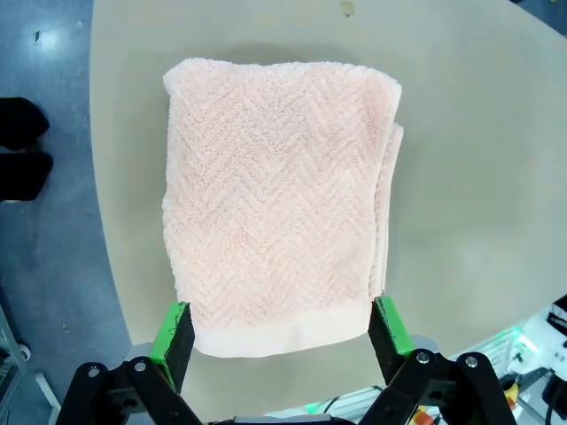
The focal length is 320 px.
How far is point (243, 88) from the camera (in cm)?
22.0
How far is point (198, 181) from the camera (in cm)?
23.2
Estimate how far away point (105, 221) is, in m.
0.277
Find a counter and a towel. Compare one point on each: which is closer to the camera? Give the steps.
Counter: at (478, 177), depth ≈ 38.3 cm
Towel: at (279, 199), depth ≈ 24.9 cm
Depths: 24.9 < 38.3
Answer: towel
